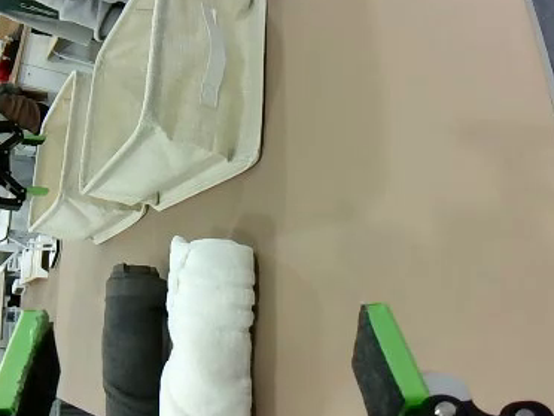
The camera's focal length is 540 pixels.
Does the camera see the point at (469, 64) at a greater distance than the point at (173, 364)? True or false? false
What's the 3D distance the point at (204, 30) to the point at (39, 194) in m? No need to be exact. 0.59 m
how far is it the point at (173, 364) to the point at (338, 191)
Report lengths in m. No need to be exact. 0.22 m
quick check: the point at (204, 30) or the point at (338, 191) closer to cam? the point at (338, 191)
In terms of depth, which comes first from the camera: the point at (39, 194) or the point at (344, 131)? the point at (344, 131)
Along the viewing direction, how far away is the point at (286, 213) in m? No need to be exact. 0.50 m
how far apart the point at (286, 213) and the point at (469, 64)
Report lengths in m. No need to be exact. 0.22 m
